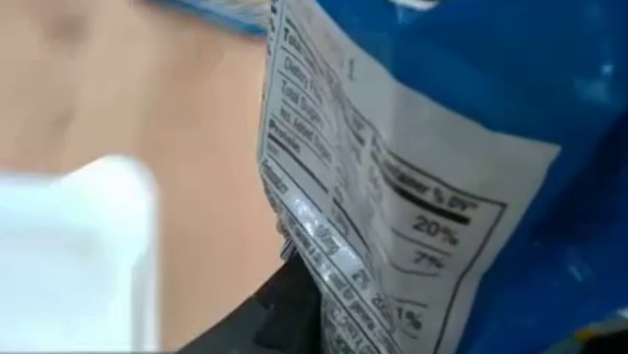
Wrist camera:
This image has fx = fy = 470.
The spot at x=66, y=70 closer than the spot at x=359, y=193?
no

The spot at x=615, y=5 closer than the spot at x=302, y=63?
yes

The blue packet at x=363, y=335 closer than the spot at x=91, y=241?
yes

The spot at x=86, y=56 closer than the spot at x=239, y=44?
yes

